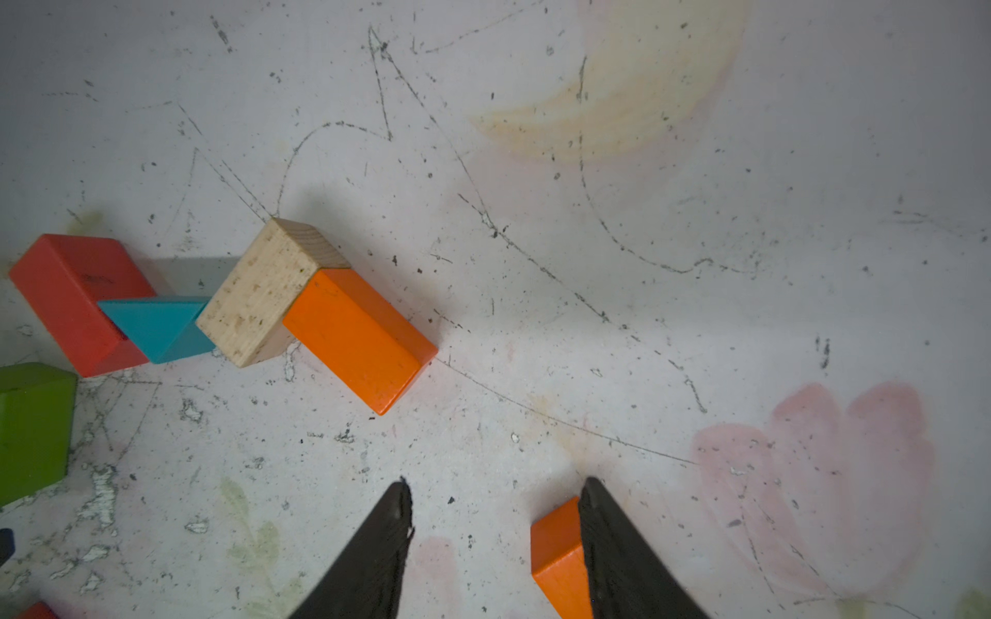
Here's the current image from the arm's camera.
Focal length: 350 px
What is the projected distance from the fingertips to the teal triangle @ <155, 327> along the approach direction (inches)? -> ~2.9 in
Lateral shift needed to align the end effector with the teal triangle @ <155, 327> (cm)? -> left by 15.4 cm
